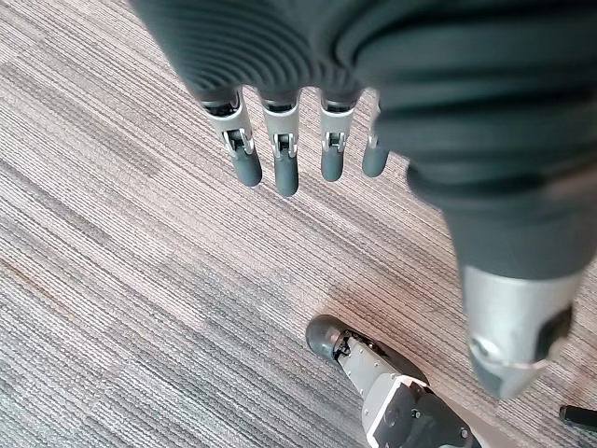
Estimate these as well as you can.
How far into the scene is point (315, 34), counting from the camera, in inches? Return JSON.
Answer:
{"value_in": 2.2}
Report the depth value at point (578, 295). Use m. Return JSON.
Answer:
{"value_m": 0.530}
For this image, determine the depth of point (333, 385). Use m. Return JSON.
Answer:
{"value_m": 0.447}
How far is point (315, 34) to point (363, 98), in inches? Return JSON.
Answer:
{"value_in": 23.2}
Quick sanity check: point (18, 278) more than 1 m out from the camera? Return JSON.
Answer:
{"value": false}
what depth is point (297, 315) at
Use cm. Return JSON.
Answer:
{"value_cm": 46.9}
